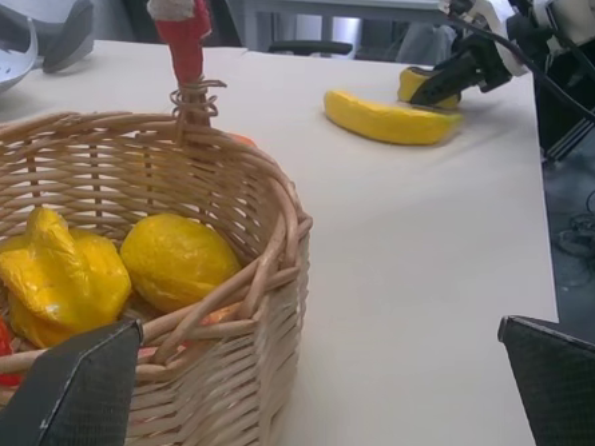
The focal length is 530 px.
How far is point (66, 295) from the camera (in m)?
0.247
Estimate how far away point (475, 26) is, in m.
0.521
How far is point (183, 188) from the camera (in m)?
0.311
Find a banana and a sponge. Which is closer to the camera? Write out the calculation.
Banana: pixel (403, 126), depth ≈ 51.6 cm
Sponge: pixel (412, 76), depth ≈ 57.3 cm
Depths: 51.6 < 57.3
Answer: banana
